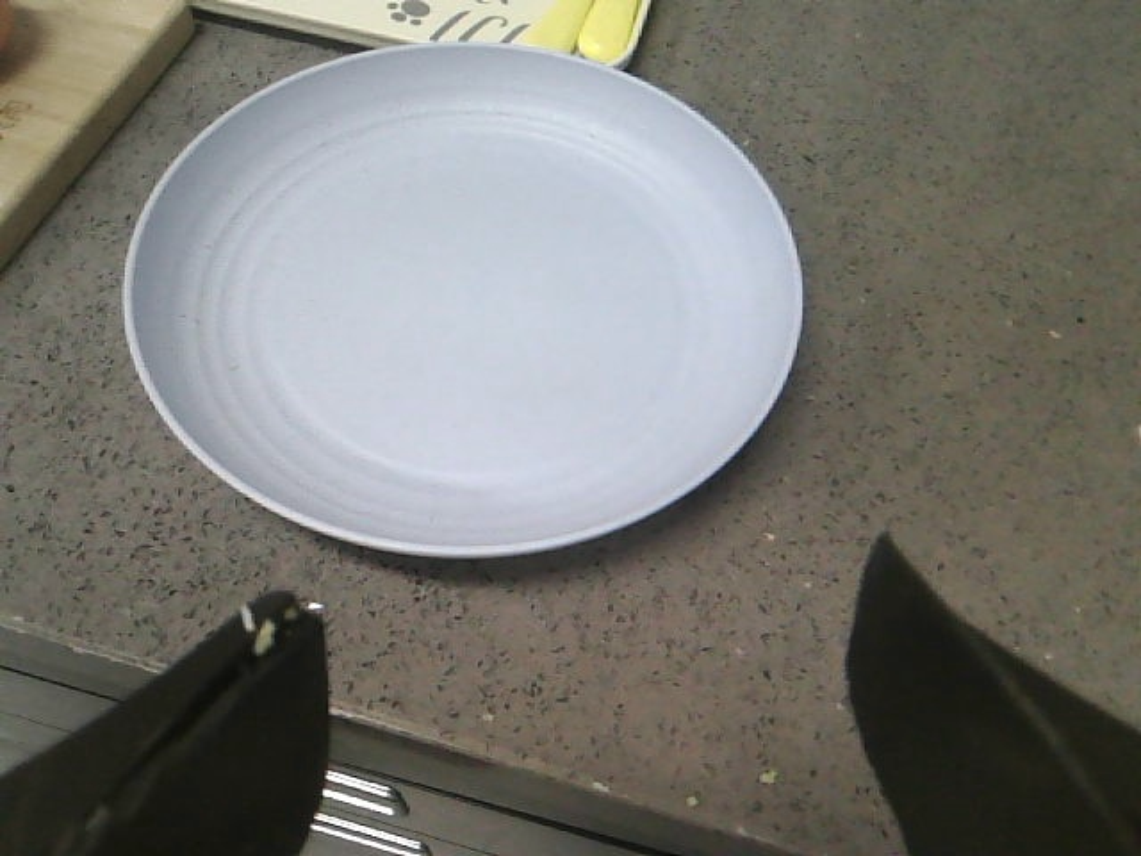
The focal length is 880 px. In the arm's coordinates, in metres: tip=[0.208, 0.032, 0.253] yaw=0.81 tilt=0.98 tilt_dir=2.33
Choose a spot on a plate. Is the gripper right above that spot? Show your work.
Plate: at (460, 298)
Where the gripper would land: (555, 842)
Offset right in the image ≈ -0.034 m
Offset up in the image ≈ 0.180 m
Image right, in the arm's axes = (cos(yaw), sin(yaw)) = (cos(0.81), sin(0.81)) = (0.689, 0.724)
Image up, in the arm's axes = (-sin(yaw), cos(yaw)) = (-0.724, 0.689)
Move = offset right × image right + offset up × image up = -0.034 × (0.689, 0.724) + 0.180 × (-0.724, 0.689) = (-0.154, 0.099) m
New position = tip + move = (0.208, 0.032) + (-0.154, 0.099) = (0.054, 0.131) m
Length of the move = √((-0.154)² + 0.099²) = 0.183 m
Lined up (within 0.02 m)? 0.183 ≥ 0.02, so no
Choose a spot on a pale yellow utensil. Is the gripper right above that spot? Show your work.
Pale yellow utensil: at (557, 31)
Where the gripper would land: (555, 842)
Offset right in the image ≈ 0.003 m
Offset up in the image ≈ 0.337 m
Image right, in the arm's axes = (cos(yaw), sin(yaw)) = (cos(0.81), sin(0.81)) = (0.689, 0.724)
Image up, in the arm's axes = (-sin(yaw), cos(yaw)) = (-0.724, 0.689)
Move = offset right × image right + offset up × image up = 0.003 × (0.689, 0.724) + 0.337 × (-0.724, 0.689) = (-0.242, 0.234) m
New position = tip + move = (0.208, 0.032) + (-0.242, 0.234) = (-0.034, 0.266) m
Length of the move = √((-0.242)² + 0.234²) = 0.337 m
Lined up (within 0.02 m)? 0.337 ≥ 0.02, so no
